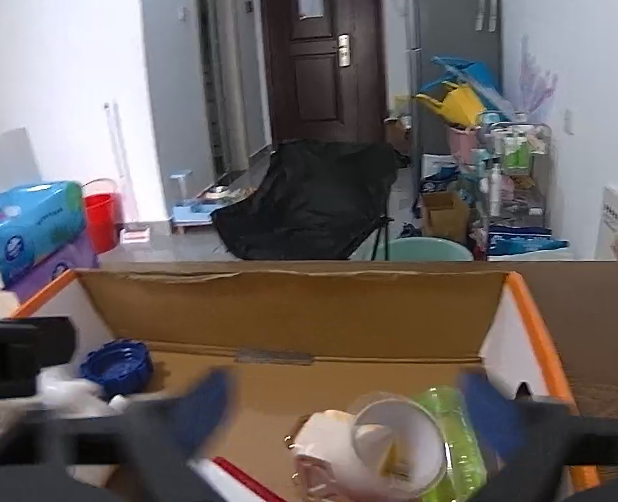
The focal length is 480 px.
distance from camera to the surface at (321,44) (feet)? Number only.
14
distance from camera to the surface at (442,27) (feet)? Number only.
8
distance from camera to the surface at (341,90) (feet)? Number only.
15
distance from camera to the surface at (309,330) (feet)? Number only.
1
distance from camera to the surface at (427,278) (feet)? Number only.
1
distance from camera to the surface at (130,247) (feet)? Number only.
9
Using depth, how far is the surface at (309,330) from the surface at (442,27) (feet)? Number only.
9
